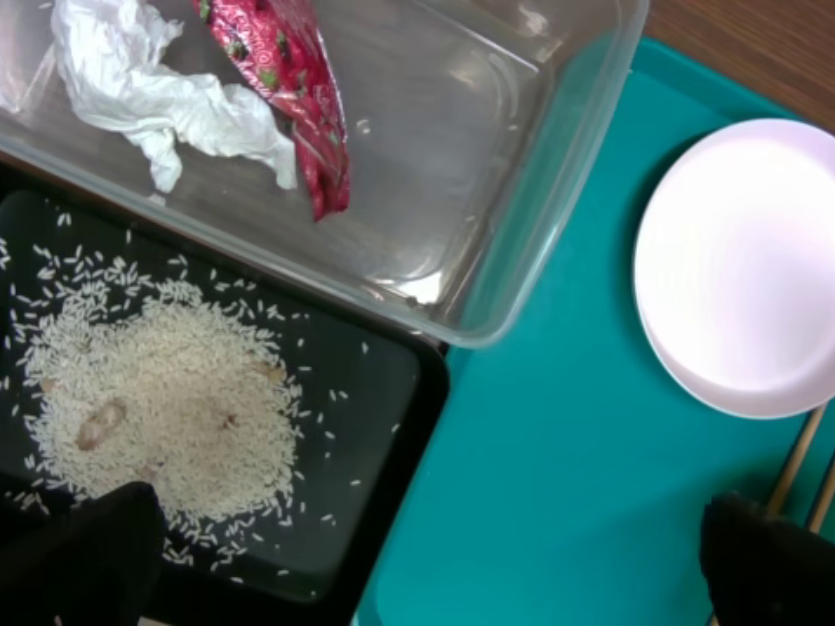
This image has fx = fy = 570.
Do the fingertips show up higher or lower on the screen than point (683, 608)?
higher
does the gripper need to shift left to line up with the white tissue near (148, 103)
yes
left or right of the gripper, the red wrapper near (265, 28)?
left
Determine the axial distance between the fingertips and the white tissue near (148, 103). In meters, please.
0.217 meters
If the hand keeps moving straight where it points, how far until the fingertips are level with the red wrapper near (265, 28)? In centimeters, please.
24.5 centimeters
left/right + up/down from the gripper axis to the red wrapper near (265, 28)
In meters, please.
0.086 meters left, then 0.077 meters up
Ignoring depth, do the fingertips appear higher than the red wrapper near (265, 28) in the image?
no
